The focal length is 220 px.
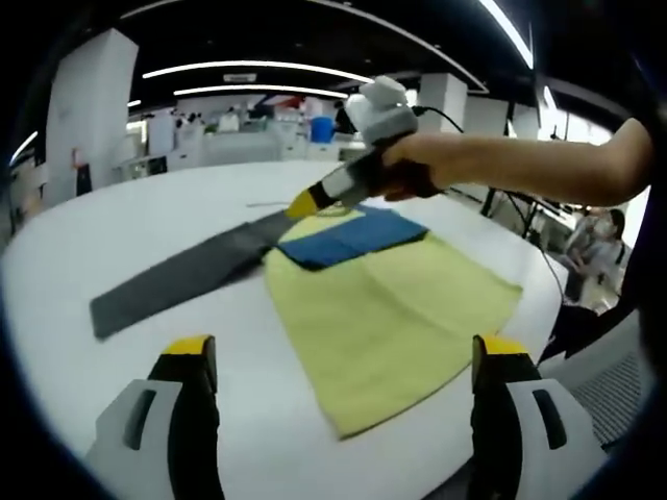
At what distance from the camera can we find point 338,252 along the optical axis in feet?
1.129

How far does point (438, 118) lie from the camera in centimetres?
343.6

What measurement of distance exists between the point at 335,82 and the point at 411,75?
2.337 meters

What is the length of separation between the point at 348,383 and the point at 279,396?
60mm

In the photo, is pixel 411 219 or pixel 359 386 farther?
pixel 411 219

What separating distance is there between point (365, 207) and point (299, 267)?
29.3 centimetres

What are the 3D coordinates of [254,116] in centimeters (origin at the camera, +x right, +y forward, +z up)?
(-229.5, 475.1, 339.9)

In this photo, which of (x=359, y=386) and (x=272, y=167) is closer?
(x=359, y=386)

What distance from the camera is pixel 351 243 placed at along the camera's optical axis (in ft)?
1.221

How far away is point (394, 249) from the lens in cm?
38.0

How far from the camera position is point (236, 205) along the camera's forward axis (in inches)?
19.19

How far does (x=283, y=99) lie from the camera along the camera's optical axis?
4.848 meters

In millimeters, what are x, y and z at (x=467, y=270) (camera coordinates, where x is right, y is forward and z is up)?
(220, 345, -43)

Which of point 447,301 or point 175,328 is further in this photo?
point 447,301

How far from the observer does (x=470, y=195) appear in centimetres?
419.0

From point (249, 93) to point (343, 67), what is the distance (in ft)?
8.518

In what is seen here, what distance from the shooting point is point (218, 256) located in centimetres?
29.8

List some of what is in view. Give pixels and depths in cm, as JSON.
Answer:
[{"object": "yellow garment", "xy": [391, 313], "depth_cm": 24.7}, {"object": "grey strip", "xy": [188, 276], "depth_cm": 25.0}, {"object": "white counter", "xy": [156, 208], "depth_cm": 43.6}, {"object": "blue cloth", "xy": [349, 238], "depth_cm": 39.0}]
